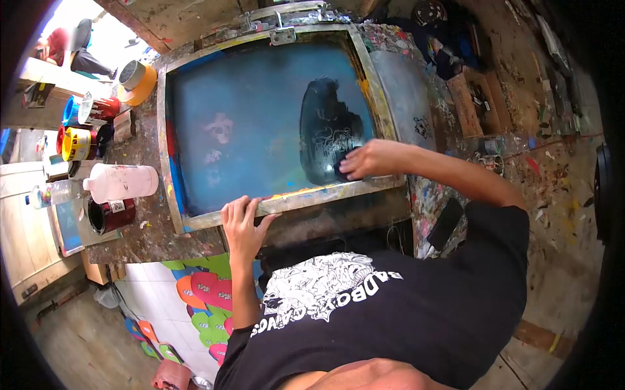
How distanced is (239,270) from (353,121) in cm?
42.4

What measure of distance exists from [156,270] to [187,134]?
1.18 metres

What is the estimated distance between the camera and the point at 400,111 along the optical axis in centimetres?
46.0

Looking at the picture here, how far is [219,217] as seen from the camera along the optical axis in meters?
0.40

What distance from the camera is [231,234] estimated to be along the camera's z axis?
380 mm

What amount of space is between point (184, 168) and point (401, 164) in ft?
1.58

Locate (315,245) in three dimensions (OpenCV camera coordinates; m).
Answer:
(0.030, 0.151, 0.570)

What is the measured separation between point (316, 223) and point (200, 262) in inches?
35.56

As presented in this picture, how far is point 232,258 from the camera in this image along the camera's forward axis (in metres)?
0.39

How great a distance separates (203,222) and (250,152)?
0.19m

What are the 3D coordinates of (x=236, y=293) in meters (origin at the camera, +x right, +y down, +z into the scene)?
(-0.151, 0.221, 0.384)

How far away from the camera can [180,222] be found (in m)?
0.40

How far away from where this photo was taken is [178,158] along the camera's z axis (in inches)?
16.40

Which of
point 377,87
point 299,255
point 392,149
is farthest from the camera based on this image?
point 299,255

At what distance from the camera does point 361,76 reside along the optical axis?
426mm

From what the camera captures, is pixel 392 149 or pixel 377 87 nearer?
pixel 392 149

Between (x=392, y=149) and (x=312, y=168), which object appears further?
(x=312, y=168)

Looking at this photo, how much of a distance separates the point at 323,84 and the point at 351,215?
0.34 meters

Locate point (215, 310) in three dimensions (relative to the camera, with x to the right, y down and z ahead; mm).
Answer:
(-614, 794, 1092)

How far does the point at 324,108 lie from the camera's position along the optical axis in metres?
0.44

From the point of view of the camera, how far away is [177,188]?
0.40m

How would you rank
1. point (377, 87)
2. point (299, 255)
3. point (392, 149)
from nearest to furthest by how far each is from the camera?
point (392, 149)
point (377, 87)
point (299, 255)
